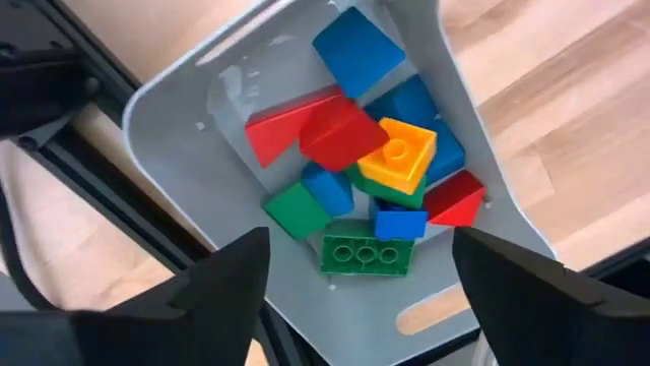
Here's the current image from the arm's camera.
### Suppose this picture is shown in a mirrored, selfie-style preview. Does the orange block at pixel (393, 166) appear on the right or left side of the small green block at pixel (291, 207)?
left

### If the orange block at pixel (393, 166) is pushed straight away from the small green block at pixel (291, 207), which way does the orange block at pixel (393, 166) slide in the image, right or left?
right

